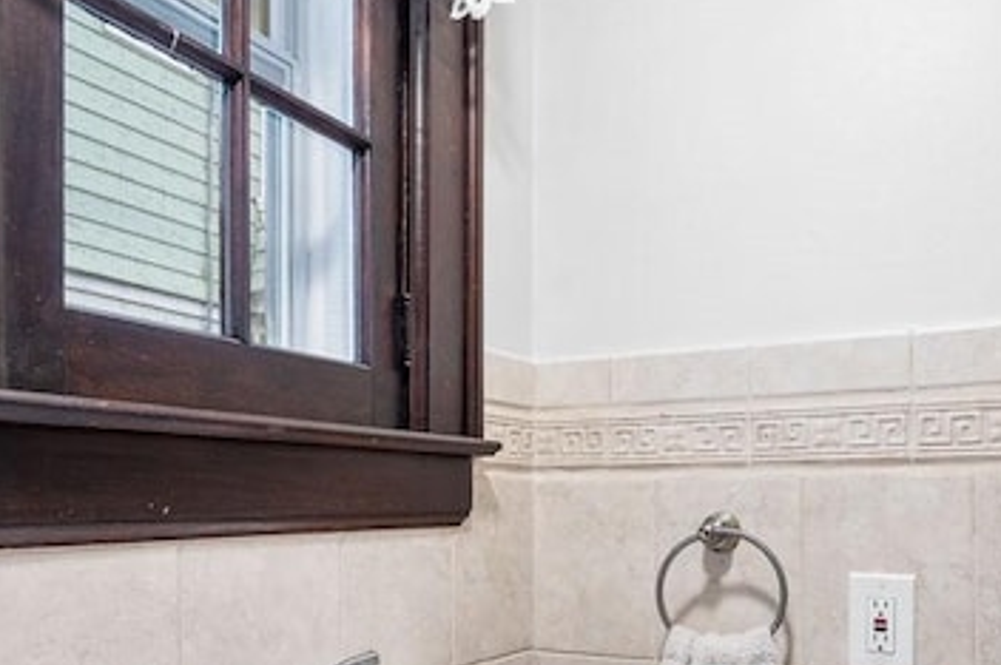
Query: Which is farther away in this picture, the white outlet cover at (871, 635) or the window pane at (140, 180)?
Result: the white outlet cover
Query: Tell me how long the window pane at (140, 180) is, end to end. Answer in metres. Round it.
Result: 0.25 m
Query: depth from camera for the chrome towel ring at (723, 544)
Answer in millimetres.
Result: 1217 mm
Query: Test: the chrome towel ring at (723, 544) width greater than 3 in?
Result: yep
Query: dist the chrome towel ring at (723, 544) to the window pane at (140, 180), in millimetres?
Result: 687 mm
